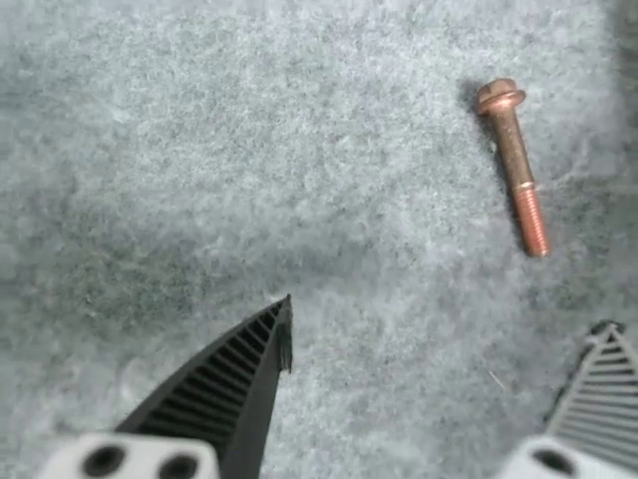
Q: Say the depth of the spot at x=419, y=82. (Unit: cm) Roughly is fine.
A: Roughly 21cm from the viewpoint.
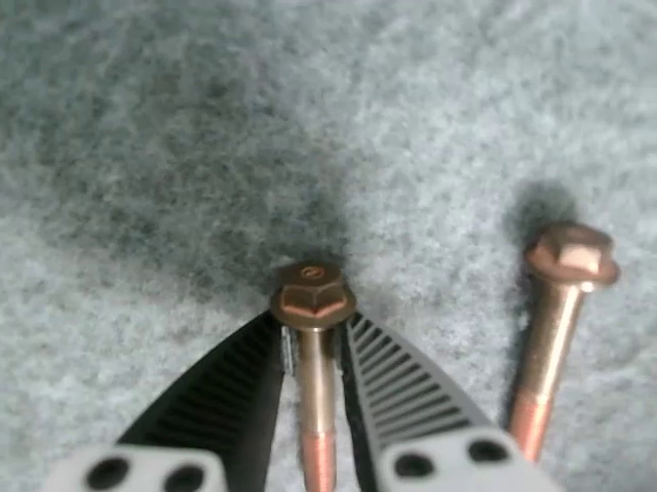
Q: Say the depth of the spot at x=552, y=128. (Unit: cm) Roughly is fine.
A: Roughly 11cm from the viewpoint.
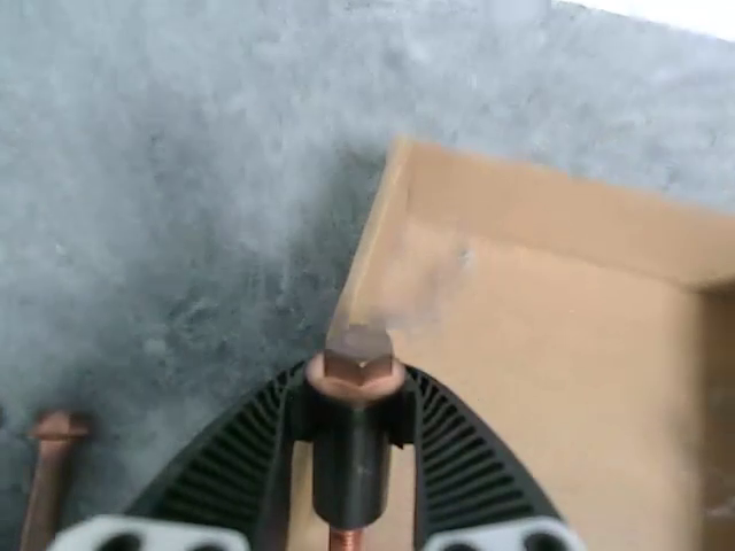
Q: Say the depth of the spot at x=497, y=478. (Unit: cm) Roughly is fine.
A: Roughly 9cm from the viewpoint.
